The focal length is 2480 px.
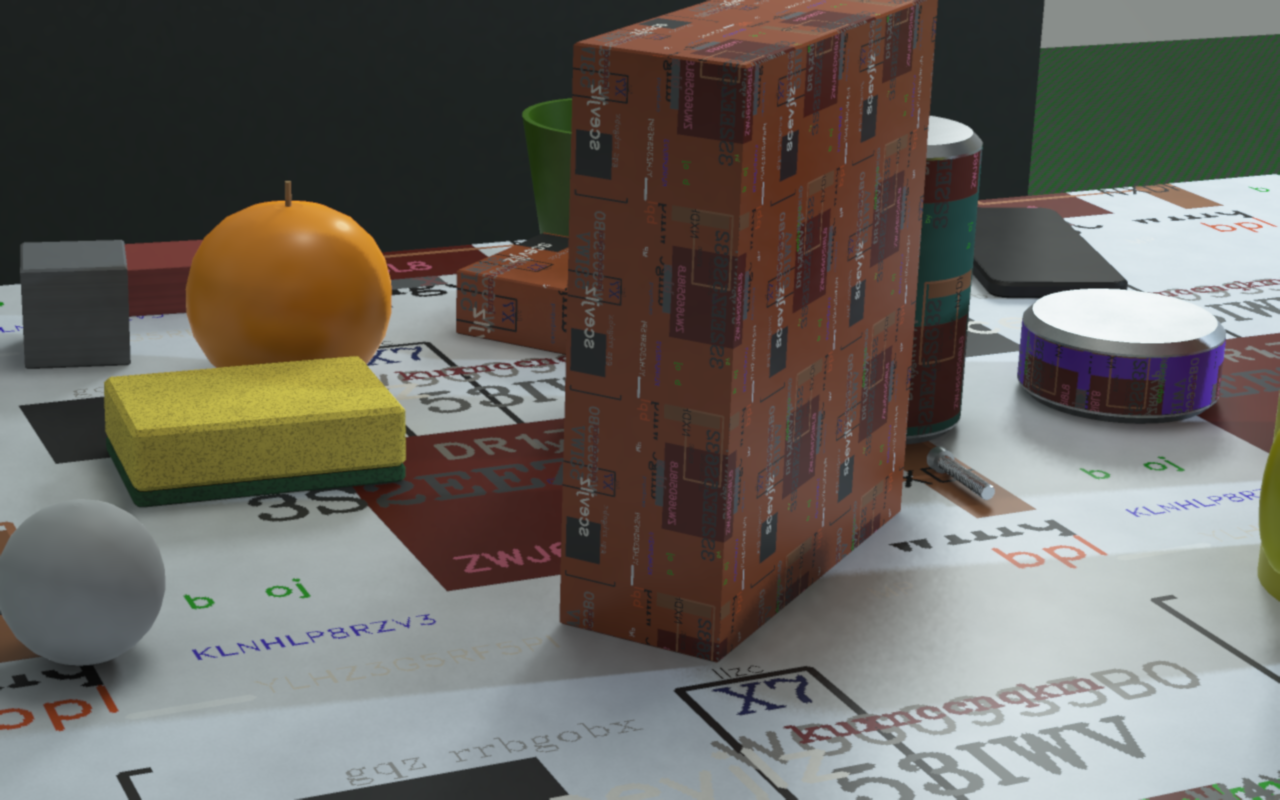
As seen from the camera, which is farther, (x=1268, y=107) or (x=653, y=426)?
(x=1268, y=107)

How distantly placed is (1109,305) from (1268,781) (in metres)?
0.367

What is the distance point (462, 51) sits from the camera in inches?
59.16

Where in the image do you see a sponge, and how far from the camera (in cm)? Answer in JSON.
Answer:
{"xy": [252, 430], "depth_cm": 90.2}

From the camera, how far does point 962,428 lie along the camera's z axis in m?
1.009

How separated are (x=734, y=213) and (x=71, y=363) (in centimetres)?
40.5

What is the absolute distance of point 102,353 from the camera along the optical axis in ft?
3.424

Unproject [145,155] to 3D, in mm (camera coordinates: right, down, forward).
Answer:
(-288, -142, 1441)

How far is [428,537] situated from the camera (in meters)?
0.880

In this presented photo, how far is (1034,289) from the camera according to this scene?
1186 millimetres

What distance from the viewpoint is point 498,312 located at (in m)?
1.092

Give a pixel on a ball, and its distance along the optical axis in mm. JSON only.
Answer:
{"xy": [81, 582], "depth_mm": 744}

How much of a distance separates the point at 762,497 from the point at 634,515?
4.2 centimetres

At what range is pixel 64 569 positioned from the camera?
744 millimetres

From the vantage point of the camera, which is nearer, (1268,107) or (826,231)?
(826,231)

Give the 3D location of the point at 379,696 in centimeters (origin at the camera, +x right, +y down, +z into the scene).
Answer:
(-8.0, 9.1, 75.8)

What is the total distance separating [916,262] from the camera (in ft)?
2.900

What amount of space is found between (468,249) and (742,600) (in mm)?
478

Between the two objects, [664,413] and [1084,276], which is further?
[1084,276]
